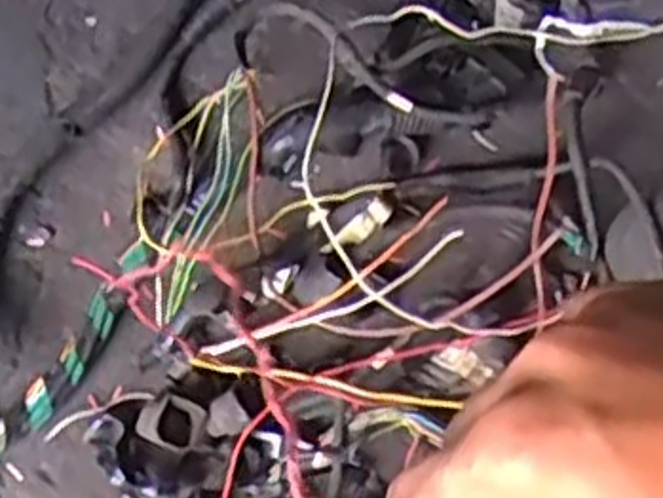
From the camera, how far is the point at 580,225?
80.8 cm

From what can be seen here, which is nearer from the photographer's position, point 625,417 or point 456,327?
point 625,417

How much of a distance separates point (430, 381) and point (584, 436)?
0.575 m

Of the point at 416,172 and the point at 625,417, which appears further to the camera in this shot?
the point at 416,172

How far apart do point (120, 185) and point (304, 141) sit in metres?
0.154

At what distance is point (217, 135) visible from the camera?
86.0 cm

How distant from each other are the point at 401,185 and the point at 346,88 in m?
0.081

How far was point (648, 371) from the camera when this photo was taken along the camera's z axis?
9.20 inches

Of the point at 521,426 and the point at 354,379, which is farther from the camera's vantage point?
the point at 354,379

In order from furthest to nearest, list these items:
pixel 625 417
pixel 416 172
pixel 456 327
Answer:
pixel 416 172 > pixel 456 327 > pixel 625 417

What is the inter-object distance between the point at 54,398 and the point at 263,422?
0.489 feet

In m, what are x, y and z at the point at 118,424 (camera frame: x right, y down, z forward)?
(-0.148, 0.123, 0.804)

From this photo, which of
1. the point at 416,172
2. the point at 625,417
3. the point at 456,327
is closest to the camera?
the point at 625,417

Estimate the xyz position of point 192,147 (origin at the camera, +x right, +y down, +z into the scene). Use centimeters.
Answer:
(-10.3, -7.5, 87.0)

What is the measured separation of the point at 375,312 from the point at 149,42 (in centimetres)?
27.5

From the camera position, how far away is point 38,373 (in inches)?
32.17

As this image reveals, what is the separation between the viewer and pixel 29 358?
833 millimetres

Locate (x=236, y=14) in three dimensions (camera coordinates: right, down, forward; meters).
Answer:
(-0.072, -0.178, 0.895)

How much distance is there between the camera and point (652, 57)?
0.857 meters

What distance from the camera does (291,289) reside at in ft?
2.652

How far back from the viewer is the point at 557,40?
86.4 cm

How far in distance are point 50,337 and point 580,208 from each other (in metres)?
0.392

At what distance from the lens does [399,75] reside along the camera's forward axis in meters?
0.852
